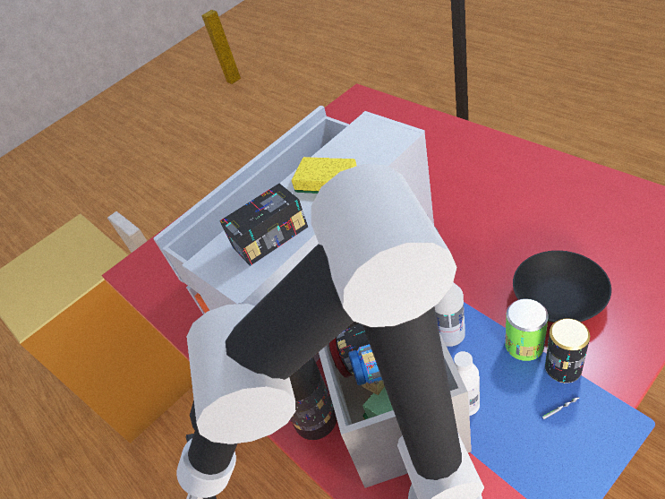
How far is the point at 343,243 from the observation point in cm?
41.8

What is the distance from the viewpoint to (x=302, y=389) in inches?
36.63

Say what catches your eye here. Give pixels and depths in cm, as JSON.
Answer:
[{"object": "box", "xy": [264, 223], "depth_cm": 94.8}, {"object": "bottle", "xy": [451, 316], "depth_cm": 106.4}, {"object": "can", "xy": [525, 329], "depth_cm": 100.6}]

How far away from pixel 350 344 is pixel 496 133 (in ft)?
2.85

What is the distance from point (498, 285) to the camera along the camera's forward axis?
121.6 cm

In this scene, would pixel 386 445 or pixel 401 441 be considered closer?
pixel 401 441

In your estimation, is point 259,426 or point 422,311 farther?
point 259,426

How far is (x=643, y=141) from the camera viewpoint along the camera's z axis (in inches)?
99.31

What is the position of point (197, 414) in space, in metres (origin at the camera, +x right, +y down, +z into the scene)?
(-0.121, 0.148, 0.498)

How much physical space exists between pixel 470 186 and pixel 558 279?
1.202ft

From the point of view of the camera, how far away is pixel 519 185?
1.41 metres

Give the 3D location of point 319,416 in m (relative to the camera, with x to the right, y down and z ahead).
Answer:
(-0.023, 0.303, 1.010)

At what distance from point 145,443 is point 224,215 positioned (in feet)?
3.94

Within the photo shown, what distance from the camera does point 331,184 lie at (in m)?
0.46

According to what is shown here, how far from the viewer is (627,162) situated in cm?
245.2

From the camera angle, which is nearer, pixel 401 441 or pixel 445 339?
pixel 401 441

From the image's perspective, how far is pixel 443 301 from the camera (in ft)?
3.42

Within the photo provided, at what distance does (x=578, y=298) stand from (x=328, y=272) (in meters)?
0.88
